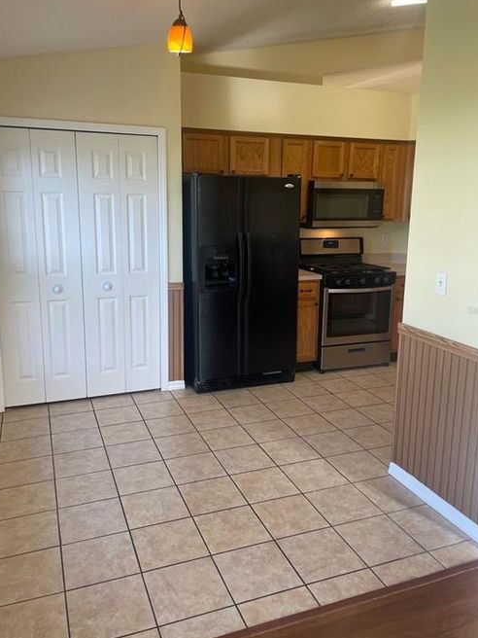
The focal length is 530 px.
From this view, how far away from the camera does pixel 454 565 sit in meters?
2.33

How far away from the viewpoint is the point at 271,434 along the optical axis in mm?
3620

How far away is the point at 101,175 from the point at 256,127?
1585mm

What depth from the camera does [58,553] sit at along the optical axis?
2396 mm

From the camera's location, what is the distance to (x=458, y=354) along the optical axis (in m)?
2.50

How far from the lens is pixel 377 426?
12.3 feet

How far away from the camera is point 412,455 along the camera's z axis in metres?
2.90

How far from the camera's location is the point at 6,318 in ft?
12.5

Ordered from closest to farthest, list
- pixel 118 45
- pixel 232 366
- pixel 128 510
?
pixel 128 510, pixel 118 45, pixel 232 366

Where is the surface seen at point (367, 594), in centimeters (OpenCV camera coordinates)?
(52, 112, 215)

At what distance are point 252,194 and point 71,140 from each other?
138cm

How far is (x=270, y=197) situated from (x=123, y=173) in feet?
3.77

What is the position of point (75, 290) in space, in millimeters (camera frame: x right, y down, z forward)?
(-1222, -215, 3945)

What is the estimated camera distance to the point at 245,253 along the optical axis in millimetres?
4175

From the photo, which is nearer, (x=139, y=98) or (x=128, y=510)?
(x=128, y=510)

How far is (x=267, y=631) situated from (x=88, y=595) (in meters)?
0.73

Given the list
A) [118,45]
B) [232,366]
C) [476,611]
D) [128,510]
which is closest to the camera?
[476,611]

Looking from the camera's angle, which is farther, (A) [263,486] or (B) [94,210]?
(B) [94,210]

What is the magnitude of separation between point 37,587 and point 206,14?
3154mm

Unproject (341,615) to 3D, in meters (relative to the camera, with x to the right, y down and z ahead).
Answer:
(0.40, 1.14, 2.05)

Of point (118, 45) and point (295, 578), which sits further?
point (118, 45)

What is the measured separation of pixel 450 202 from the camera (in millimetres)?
2513

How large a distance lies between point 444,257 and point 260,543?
5.35 ft
